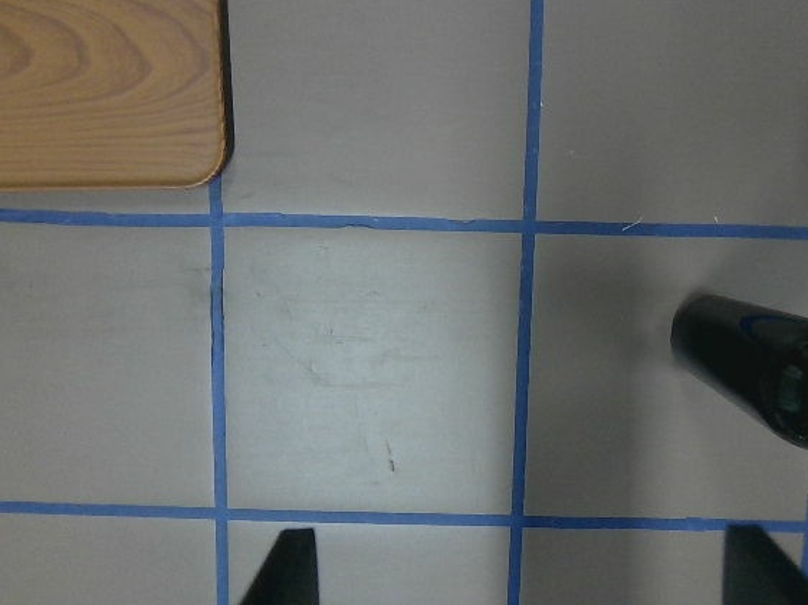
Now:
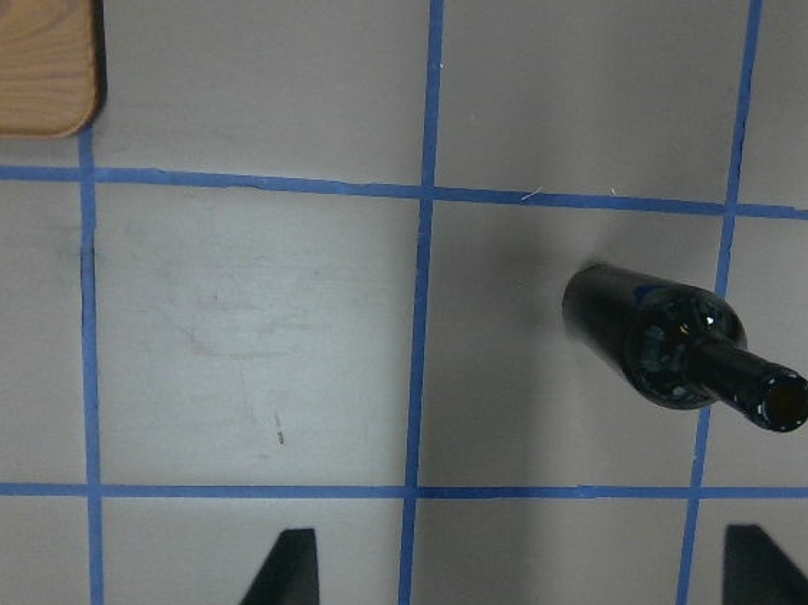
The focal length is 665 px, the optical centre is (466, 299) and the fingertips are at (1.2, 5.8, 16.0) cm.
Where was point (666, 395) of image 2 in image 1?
[803, 435]
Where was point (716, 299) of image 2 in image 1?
out of view
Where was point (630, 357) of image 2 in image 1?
[766, 396]
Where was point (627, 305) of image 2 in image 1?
[742, 338]
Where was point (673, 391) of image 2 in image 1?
out of view
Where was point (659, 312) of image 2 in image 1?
[794, 351]
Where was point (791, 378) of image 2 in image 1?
out of view
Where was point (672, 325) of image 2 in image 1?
out of view
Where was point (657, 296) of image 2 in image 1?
[787, 333]
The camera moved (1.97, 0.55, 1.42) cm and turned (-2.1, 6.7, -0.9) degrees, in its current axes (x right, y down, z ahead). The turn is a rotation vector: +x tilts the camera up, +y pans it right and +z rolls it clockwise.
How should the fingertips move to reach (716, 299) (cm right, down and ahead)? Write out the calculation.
Match in image 1: out of view, so can't triangulate
Estimated depth: about 37.1 cm
Right of the camera = (x - centre x) * depth / focal length = (716 - 466) * 37.1 / 665 = 13.9 cm
Down from the camera = (y - centre y) * depth / focal length = (299 - 299) * 37.1 / 665 = 0.0 cm
From the fingertips = (right, down, depth) - fingertips = (13.9, 0.0, 37.1) - (1.2, 5.8, 16.0) = (12.7, -5.8, 21.1) cm
Between the fingers? no
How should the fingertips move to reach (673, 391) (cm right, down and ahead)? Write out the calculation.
Match in image 1: out of view, so can't triangulate
Estimated depth: about 36.1 cm
Right of the camera = (x - centre x) * depth / focal length = (673 - 466) * 36.1 / 665 = 11.2 cm
Down from the camera = (y - centre y) * depth / focal length = (391 - 299) * 36.1 / 665 = 5.0 cm
From the fingertips = (right, down, depth) - fingertips = (11.2, 5.0, 36.1) - (1.2, 5.8, 16.0) = (10.0, -0.8, 20.1) cm
Between the fingers? no
